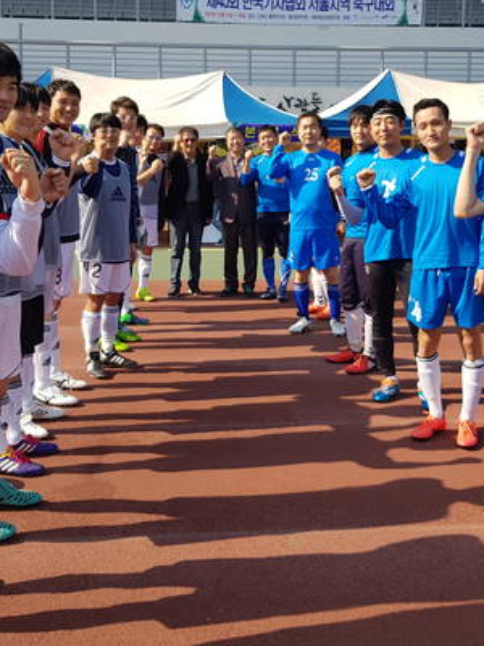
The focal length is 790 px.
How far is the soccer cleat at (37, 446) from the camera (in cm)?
395.7
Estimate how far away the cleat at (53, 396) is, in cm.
473.4
